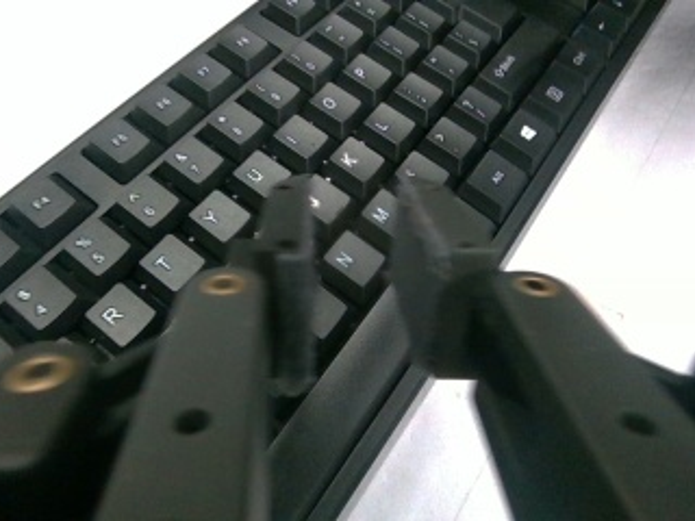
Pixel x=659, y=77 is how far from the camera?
Approximately 21.5 centimetres.

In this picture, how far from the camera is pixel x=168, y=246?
Approximately 12.7 centimetres.

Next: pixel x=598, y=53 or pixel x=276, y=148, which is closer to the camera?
Pixel x=276, y=148.

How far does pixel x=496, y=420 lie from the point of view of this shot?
Approximately 7.7 centimetres.

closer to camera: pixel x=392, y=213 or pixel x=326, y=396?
Pixel x=326, y=396.

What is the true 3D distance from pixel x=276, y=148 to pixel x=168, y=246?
Approximately 4.6 centimetres.

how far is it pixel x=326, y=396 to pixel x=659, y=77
Approximately 20.7 centimetres.

